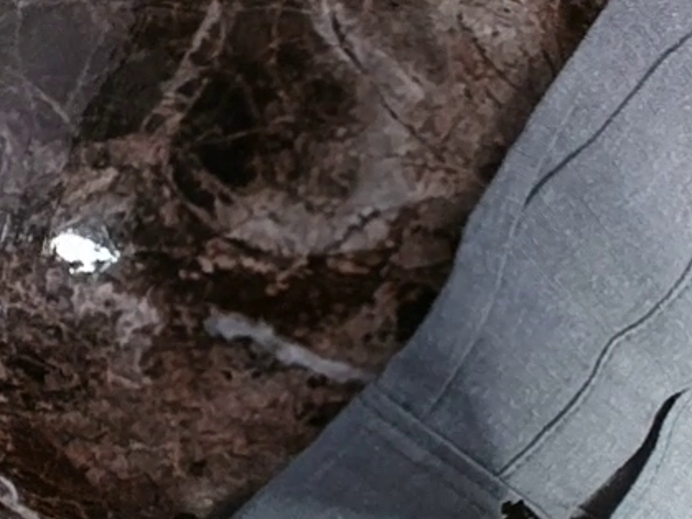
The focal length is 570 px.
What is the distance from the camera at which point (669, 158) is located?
3.59 inches

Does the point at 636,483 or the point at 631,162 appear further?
the point at 636,483

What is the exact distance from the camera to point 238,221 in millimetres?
82

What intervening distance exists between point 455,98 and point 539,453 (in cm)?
7.1

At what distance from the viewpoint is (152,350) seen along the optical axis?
8.6 centimetres

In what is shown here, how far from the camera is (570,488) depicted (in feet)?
0.356

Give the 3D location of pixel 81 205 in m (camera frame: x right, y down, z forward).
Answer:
(-0.039, -0.008, 0.078)

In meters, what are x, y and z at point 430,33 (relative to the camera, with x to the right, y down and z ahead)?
(0.013, -0.033, 0.079)

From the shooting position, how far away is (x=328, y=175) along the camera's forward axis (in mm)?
83

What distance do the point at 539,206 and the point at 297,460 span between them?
0.060m

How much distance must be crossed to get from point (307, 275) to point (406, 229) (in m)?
0.017

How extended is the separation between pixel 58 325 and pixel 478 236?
69 millimetres

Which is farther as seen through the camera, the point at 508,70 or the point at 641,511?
the point at 641,511

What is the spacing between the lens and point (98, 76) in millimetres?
73

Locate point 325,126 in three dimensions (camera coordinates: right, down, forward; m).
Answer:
(-0.003, -0.019, 0.080)

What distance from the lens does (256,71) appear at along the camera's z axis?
0.077 m

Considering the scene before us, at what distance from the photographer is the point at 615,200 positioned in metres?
0.091

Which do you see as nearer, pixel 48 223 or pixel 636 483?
pixel 48 223

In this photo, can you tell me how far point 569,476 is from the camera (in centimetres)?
10.8

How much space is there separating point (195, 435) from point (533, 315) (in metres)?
0.062
